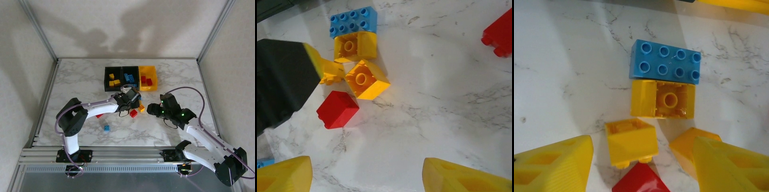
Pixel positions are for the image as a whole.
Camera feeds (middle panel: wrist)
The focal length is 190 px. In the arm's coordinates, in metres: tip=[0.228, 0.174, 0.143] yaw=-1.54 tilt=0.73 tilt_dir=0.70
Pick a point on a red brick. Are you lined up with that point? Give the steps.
Red brick: at (337, 108)
Spot straight below the gripper: (424, 139)
Offset right in the image ≈ -0.097 m
Offset up in the image ≈ 0.035 m
Image right, in the arm's axes = (cos(yaw), sin(yaw)) = (cos(-1.54), sin(-1.54)) = (0.031, -1.000)
Image up, in the arm's axes = (-sin(yaw), cos(yaw)) = (1.000, 0.031)
Move = offset right * image right + offset up * image up = -0.097 * (0.031, -1.000) + 0.035 * (1.000, 0.031) = (0.032, 0.098) m
Target = tip + move = (0.228, 0.174) + (0.032, 0.098) = (0.260, 0.272) m
Distance to move = sqrt(0.032^2 + 0.098^2) = 0.103 m
Lined up (within 0.02 m)? 0.103 >= 0.02, so no
